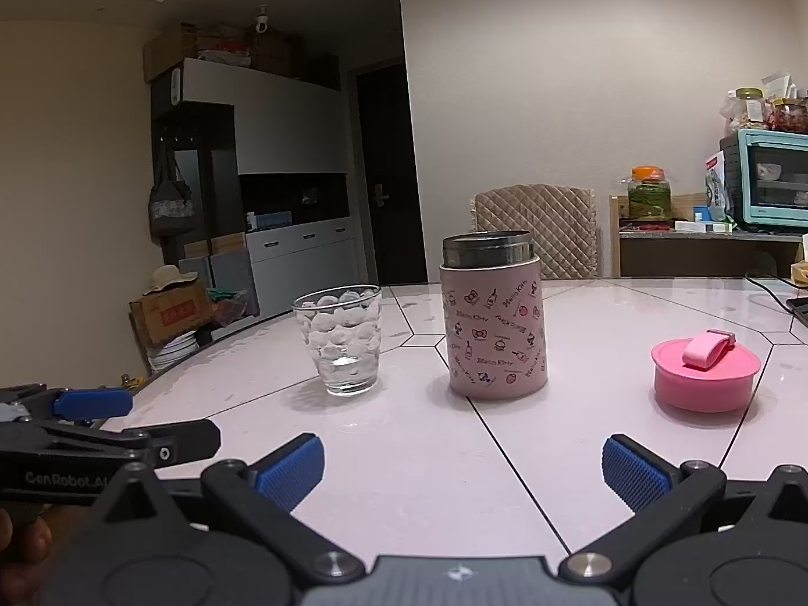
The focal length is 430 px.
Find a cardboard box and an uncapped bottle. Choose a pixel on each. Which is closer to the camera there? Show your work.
Cardboard box: at (173, 311), depth ≈ 185.4 cm
Uncapped bottle: at (494, 316), depth ≈ 33.3 cm
Depths: 33.3 < 185.4
Closer to the camera: uncapped bottle
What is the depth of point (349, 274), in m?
3.236
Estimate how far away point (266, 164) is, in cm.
242.2
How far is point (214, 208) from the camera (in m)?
2.319
